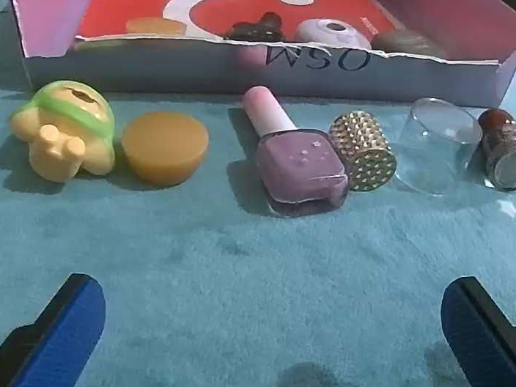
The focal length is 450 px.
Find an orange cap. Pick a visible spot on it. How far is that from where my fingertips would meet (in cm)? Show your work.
Where the fingertips would meet: pixel (269, 274), depth ≈ 13.1 cm
Orange cap: pixel (165, 149), depth ≈ 18.4 cm
Ahead = object depth − fingertip depth = 18.4 − 13.1 = 5.3 cm
Right of the fingertips ≈ -4.3 cm
Down from the fingertips ≈ -3.8 cm
Total distance = √(ahead² + right² + down²) = √(5.3² + (-4.3)² + (-3.8)²) = 7.8 cm
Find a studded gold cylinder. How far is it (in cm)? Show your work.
Position in the image: (363, 152)
Edge pixels: (347, 112), (378, 187)
Apparent span = √((378 − 347)² + (187 − 112)²) = 81 px
True span ≈ 3.8 cm
Distance = focal length × true span ÷ apparent span = 450 × 3.8 ÷ 81 = 21.1 cm
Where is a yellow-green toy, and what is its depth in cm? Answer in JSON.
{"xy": [66, 133], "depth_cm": 16.6}
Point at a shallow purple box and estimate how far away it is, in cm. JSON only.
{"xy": [509, 59], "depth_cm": 26.8}
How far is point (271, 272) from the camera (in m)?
0.16
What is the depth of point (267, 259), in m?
0.17
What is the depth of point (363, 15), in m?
0.39
